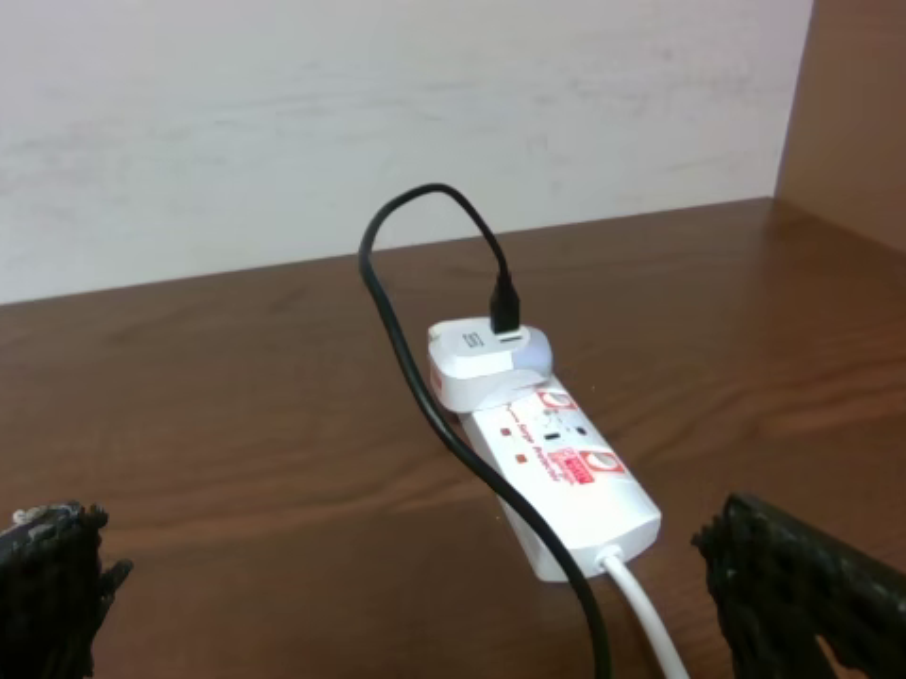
Q: Looking down the gripper's axis, how far ahead of the tips is the white adapter at (491, 366)?
A: 0.229 m
Q: Is the gripper currently to the right of the white adapter at (491, 366), so that it must move left? Answer yes or no.
A: no
